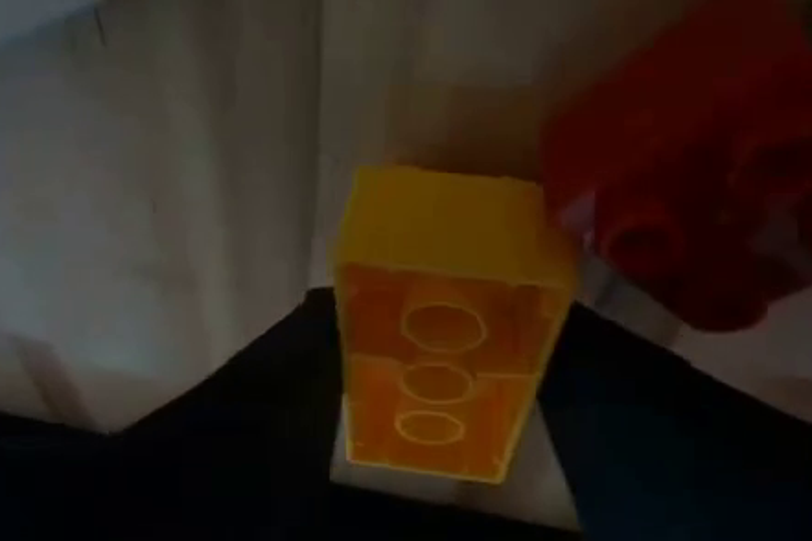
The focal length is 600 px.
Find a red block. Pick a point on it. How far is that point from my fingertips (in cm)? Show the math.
Where the fingertips would meet: at (447, 319), depth ~ 11.0 cm
Red block: at (733, 183), depth ~ 6.1 cm
Ahead = object depth - fingertip depth = 6.1 - 11.0 = -4.9 cm
Right of the fingertips ~ 2.5 cm
Down from the fingertips ~ -2.2 cm
Distance = sqrt(ahead**2 + right**2 + down**2) = sqrt((-4.9)**2 + 2.5**2 + (-2.2)**2) = 5.9 cm
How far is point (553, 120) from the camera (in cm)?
8.3
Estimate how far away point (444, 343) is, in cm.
8.3
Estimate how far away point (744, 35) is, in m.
0.06
